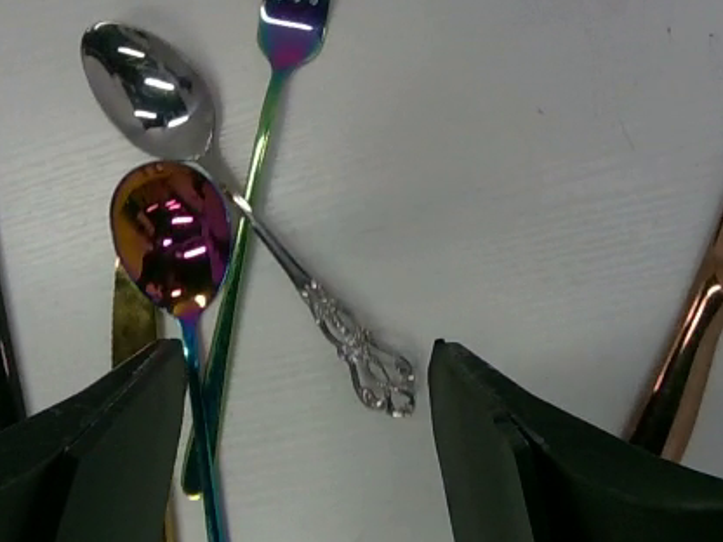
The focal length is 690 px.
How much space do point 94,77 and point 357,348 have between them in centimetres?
12.5

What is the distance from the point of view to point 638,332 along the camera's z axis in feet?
0.728

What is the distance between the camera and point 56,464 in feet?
0.258

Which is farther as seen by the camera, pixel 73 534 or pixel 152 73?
pixel 152 73

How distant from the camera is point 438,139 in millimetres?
226

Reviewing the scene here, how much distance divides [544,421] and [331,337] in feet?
0.447

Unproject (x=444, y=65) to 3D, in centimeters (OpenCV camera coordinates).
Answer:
(2.7, -6.7, 22.6)

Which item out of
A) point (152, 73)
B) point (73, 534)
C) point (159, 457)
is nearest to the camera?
point (73, 534)

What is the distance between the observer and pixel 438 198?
0.744 feet

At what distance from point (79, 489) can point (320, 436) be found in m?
0.154

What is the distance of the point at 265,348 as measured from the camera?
0.232 m

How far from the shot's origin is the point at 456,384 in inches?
4.70

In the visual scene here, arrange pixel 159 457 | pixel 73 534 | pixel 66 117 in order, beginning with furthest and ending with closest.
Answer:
1. pixel 66 117
2. pixel 159 457
3. pixel 73 534

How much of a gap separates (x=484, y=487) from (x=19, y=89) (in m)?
0.220

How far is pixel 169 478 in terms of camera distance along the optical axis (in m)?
0.130

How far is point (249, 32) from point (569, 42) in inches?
4.13

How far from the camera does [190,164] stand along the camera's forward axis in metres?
0.230

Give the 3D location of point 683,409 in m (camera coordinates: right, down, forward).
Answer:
(0.098, 0.042, 0.217)

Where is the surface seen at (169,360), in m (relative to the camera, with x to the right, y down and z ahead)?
(-0.038, 0.018, 0.132)

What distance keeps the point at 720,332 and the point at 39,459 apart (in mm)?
202

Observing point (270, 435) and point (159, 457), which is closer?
point (159, 457)

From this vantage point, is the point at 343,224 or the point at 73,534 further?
the point at 343,224

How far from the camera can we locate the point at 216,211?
0.704 feet
